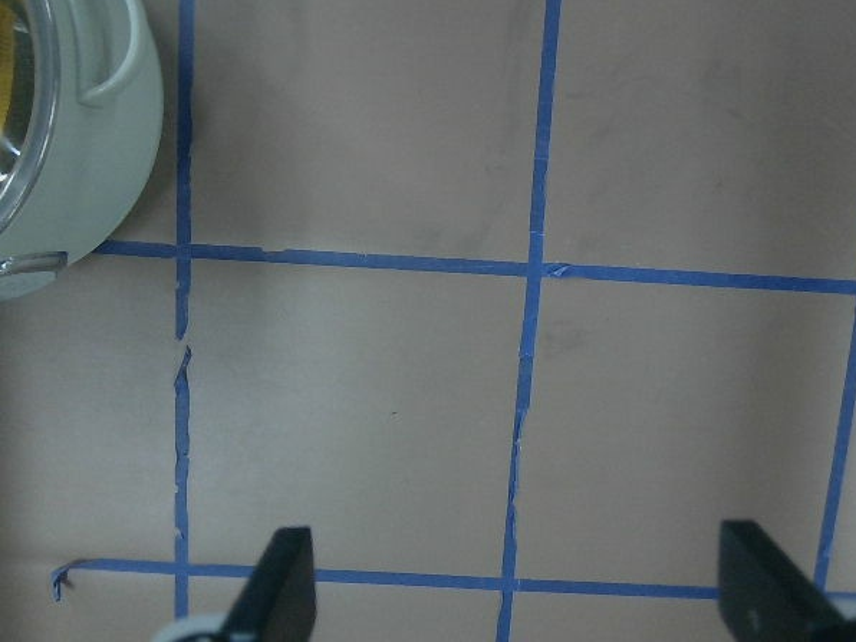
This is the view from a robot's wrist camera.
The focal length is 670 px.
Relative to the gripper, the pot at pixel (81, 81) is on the left.
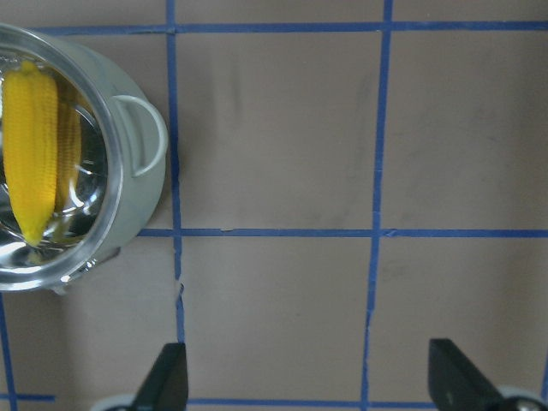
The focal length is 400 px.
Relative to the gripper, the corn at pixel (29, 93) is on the left.
